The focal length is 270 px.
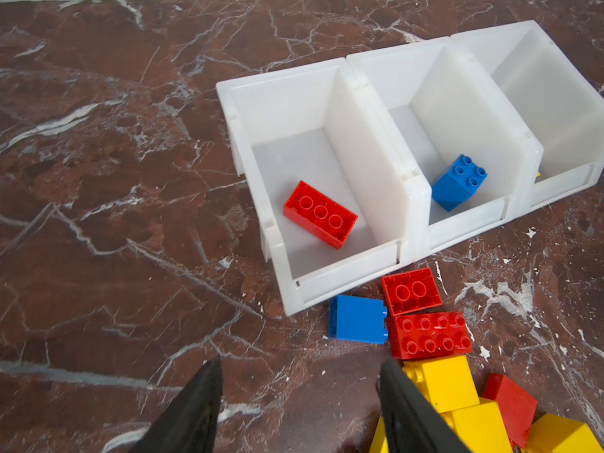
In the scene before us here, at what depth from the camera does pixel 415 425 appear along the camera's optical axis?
6.7cm

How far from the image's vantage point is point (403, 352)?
22.5 centimetres

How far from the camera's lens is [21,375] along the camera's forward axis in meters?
0.206

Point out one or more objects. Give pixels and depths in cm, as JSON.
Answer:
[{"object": "blue brick", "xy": [458, 180], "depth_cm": 26.3}, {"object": "blue block", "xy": [358, 324], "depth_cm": 21.7}, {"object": "red brick", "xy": [320, 213], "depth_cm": 25.9}]

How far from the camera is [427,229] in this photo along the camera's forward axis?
22.6cm

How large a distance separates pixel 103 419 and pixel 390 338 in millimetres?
234

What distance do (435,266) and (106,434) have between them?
0.307 meters

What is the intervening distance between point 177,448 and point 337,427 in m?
0.193

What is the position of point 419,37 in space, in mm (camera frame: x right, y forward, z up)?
(174, 394, 260)

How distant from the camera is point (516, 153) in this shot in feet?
0.789

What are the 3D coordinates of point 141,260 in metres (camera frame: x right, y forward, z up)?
(-0.145, 0.244, -0.028)

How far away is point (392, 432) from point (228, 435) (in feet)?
0.577

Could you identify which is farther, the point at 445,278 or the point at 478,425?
the point at 445,278

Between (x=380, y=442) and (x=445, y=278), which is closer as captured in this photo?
(x=380, y=442)

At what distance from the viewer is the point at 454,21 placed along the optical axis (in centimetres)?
41.7

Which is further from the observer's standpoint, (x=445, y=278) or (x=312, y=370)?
(x=445, y=278)

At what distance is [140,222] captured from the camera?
0.255m

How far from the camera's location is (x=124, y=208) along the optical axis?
25.8 cm
